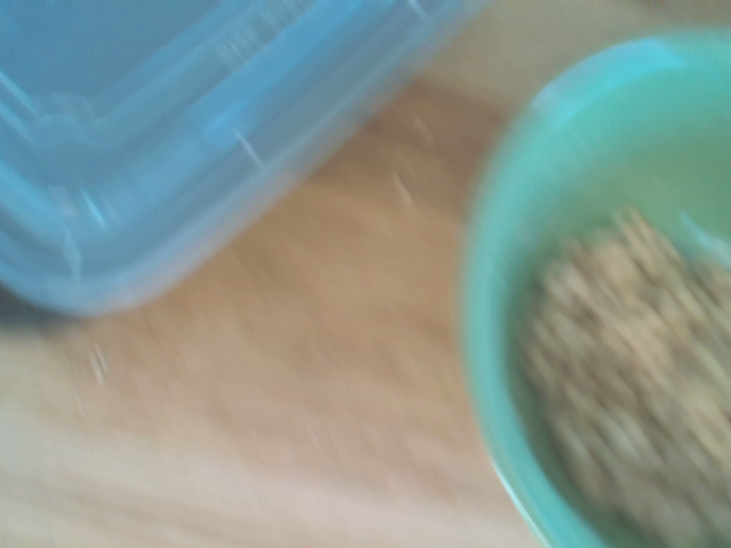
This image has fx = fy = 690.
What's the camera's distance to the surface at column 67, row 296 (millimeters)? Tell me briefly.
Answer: It's roughly 238 millimeters from the lens.
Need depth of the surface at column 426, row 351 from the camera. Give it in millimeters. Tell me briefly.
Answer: 249 millimeters, roughly.
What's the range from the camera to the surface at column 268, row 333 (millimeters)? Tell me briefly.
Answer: 246 millimeters or so.
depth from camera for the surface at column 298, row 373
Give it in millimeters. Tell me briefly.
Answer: Roughly 244 millimeters from the viewpoint.
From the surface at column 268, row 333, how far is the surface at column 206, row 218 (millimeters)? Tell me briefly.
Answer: That's roughly 47 millimeters.
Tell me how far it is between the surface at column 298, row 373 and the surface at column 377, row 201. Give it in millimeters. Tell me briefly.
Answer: My estimate is 70 millimeters.
